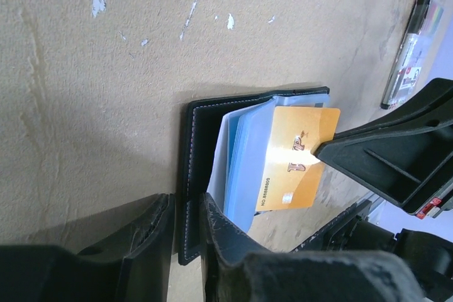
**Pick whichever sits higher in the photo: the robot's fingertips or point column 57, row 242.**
The robot's fingertips.

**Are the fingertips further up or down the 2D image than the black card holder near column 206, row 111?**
Down.

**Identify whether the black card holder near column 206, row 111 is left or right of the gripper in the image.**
right

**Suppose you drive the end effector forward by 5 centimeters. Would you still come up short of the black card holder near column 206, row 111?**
Nope.

